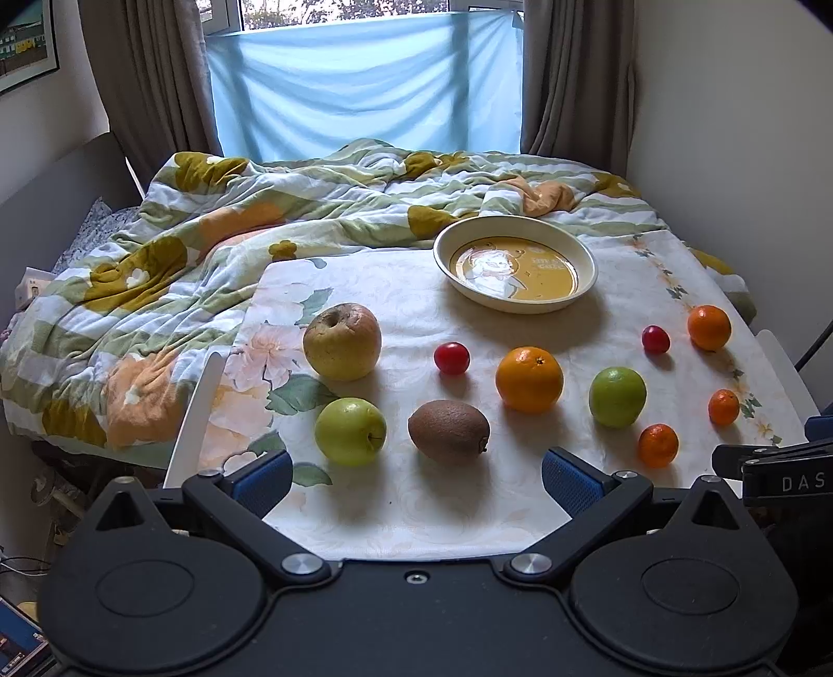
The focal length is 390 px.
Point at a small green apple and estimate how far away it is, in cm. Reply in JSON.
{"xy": [350, 431], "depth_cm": 27.1}
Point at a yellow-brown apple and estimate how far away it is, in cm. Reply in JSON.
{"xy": [342, 341], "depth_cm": 31.5}
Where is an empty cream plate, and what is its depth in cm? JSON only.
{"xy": [515, 271], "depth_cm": 45.5}
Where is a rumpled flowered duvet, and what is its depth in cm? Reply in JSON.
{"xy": [208, 250], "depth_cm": 86.8}
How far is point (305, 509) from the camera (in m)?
0.27
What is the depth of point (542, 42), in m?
1.00
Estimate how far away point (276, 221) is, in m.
0.92
